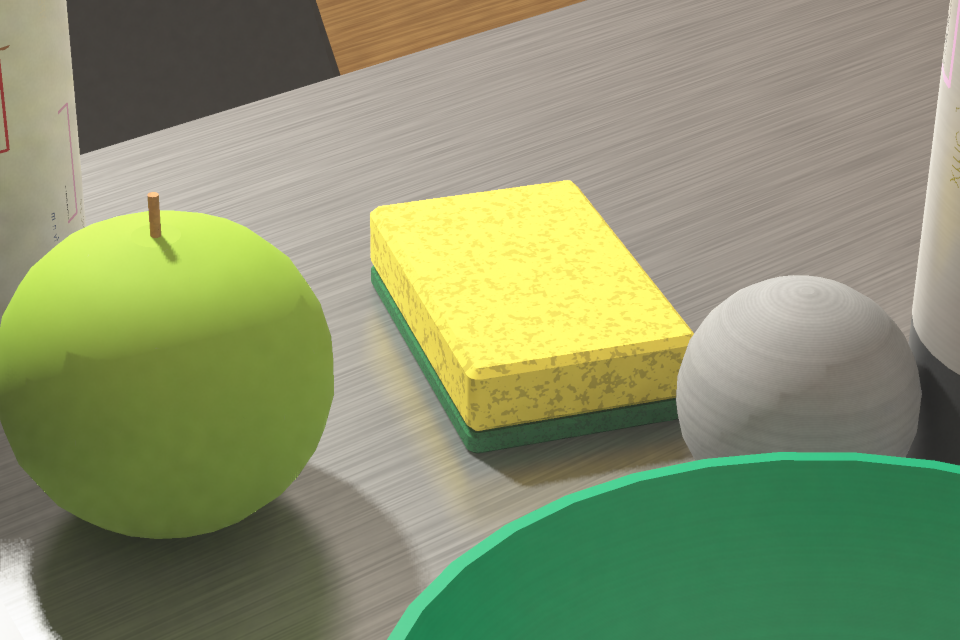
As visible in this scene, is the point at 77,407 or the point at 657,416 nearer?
the point at 77,407

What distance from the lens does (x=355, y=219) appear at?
66.5cm

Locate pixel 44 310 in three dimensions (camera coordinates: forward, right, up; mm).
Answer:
(494, -95, 2)

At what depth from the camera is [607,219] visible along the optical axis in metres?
0.667

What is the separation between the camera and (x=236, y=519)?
513 mm

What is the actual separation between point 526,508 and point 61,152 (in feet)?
0.507

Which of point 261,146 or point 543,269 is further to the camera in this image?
point 261,146

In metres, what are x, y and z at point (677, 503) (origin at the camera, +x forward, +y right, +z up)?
(0.462, 0.040, -0.038)

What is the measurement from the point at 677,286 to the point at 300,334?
0.529ft

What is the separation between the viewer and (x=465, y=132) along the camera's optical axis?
71.7 cm

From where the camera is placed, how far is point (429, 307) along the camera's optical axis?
57.5cm

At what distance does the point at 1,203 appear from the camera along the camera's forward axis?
57.1cm

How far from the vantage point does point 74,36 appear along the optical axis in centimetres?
152.8

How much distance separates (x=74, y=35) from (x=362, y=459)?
102.9 cm

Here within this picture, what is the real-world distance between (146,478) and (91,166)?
0.225 metres

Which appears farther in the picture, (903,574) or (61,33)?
(61,33)

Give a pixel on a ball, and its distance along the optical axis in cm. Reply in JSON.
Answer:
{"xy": [798, 374], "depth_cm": 50.2}

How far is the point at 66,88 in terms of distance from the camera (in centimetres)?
58.1
